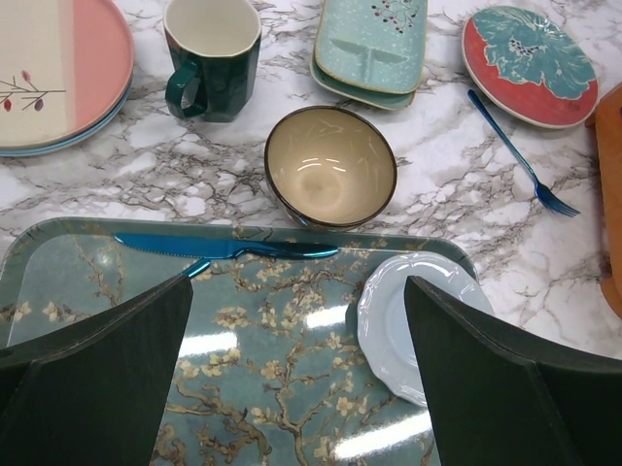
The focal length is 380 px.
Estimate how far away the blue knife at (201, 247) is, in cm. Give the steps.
True span ≈ 20.1 cm
Edge pixels: (122, 243), (331, 255)
Span in the image = √((331 − 122)² + (255 − 243)²) = 209 px
Depth = focal length × true span / span in the image = 380 × 20.1 / 209 = 36.5 cm
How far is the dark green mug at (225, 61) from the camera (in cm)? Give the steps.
True span ≈ 7.7 cm
Edge pixels: (172, 61), (258, 61)
Span in the image = 258 − 172 = 86 px
Depth = focal length × true span / span in the image = 380 × 7.7 / 86 = 34.0 cm
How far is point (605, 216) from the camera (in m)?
0.468
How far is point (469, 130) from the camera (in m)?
0.499
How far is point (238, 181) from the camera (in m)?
0.407
